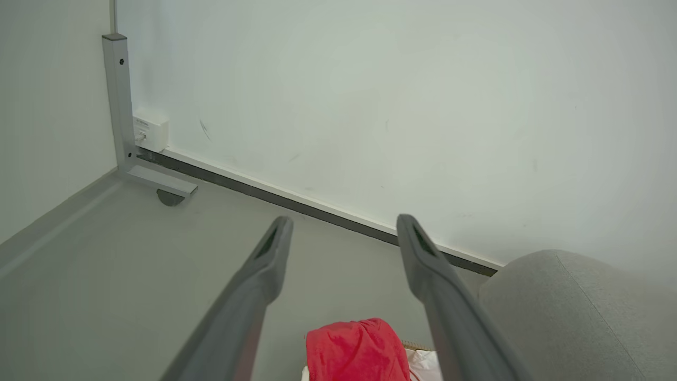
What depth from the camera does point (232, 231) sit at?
27.79 inches

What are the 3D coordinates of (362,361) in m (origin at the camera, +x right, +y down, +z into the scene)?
(0.037, 0.253, 0.402)

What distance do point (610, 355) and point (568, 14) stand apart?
2.178 feet

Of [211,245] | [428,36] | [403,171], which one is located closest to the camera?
[428,36]

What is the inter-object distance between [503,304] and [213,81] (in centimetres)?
90.8

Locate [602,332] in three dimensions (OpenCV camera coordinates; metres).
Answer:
(0.461, 0.229, 0.424)

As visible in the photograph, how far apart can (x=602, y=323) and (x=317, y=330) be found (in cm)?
50.5

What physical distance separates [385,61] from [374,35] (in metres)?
0.06

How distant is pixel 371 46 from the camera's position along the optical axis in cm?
58.1

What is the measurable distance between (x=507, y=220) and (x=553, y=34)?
1.693ft

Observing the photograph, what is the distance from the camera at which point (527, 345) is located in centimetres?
51.6

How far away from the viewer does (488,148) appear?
690 millimetres

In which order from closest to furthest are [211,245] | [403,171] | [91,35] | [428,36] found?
[91,35] < [428,36] < [211,245] < [403,171]

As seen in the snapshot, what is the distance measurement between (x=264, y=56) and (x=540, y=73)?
651 millimetres

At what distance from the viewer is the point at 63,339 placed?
403 mm

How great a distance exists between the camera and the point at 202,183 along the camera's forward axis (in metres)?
0.80

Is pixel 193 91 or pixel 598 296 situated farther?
pixel 193 91

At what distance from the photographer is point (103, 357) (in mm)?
407

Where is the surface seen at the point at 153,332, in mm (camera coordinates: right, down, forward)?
(-344, 243, 463)

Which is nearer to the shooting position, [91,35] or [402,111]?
[91,35]

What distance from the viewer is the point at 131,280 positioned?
517 mm

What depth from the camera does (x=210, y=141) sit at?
2.449ft

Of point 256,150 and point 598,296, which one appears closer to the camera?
point 598,296
